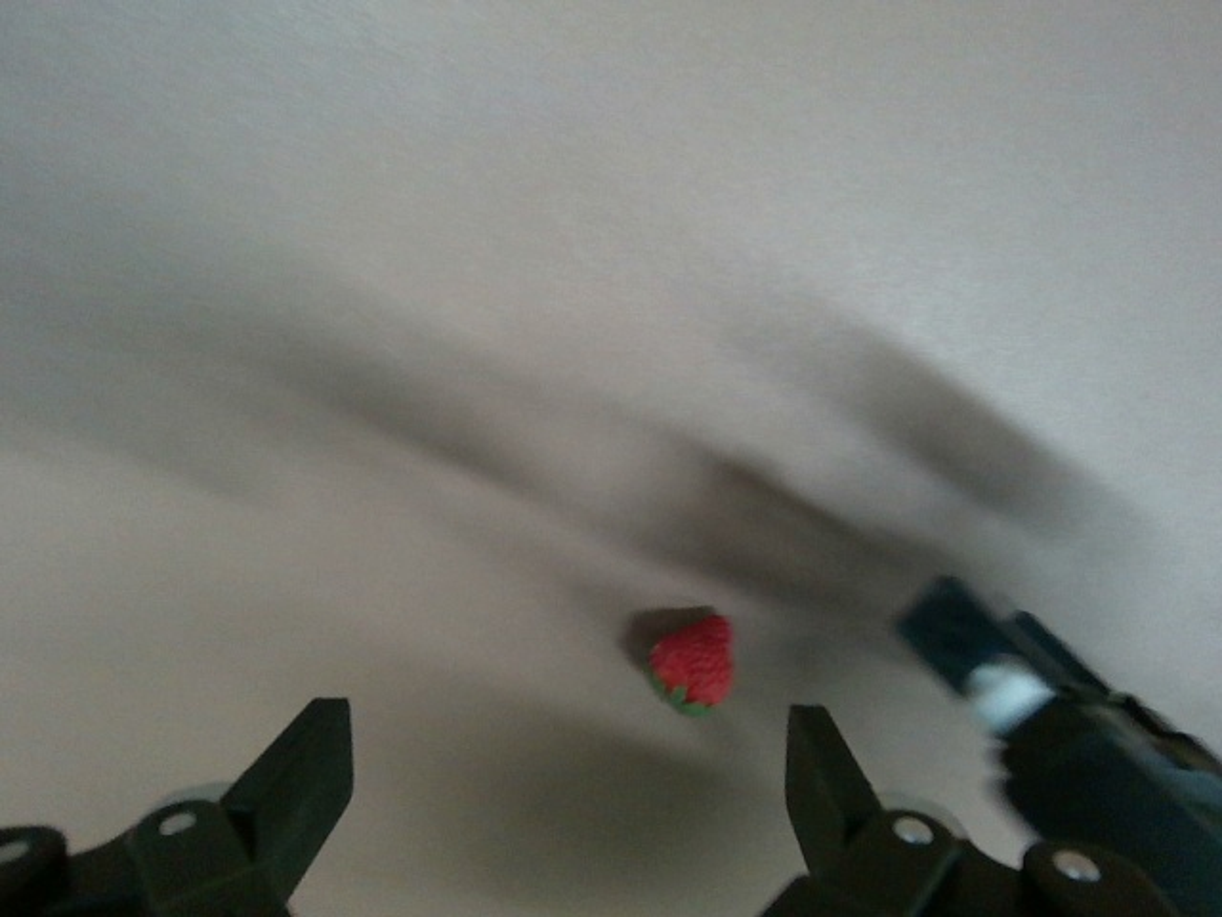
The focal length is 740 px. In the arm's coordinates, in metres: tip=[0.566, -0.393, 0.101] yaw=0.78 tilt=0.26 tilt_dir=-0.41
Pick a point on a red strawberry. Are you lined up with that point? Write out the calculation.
Red strawberry: pixel (690, 660)
Where the gripper would land: (557, 547)
Offset right in the image ≈ 0.047 m
Offset up in the image ≈ -0.044 m
Image right, in the arm's axes = (cos(yaw), sin(yaw)) = (cos(0.78), sin(0.78)) = (0.711, 0.703)
Image up, in the arm's axes = (-sin(yaw), cos(yaw)) = (-0.703, 0.711)
Move = offset right · image right + offset up · image up = 0.047 · (0.711, 0.703) + (-0.044) · (-0.703, 0.711) = (0.064, 0.002) m
Goal = tip + move = (0.566, -0.393) + (0.064, 0.002) = (0.630, -0.391) m
Distance to move = √(0.064² + 0.002²) = 0.064 m
Lined up (within 0.02 m)? 0.064 ≥ 0.02, so no
